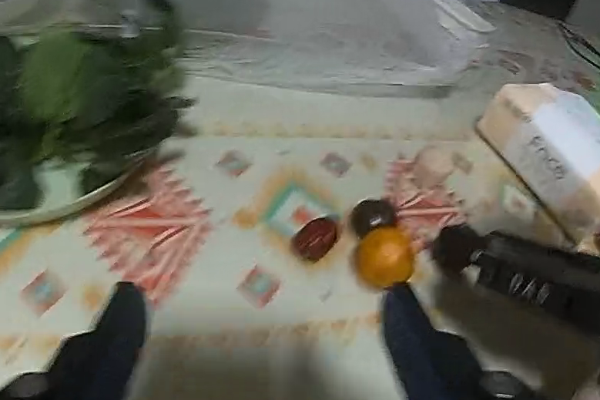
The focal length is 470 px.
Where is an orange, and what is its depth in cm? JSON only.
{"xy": [383, 255], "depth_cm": 24.2}
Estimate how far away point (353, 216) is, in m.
0.278
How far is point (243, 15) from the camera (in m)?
0.351
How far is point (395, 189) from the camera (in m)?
0.320
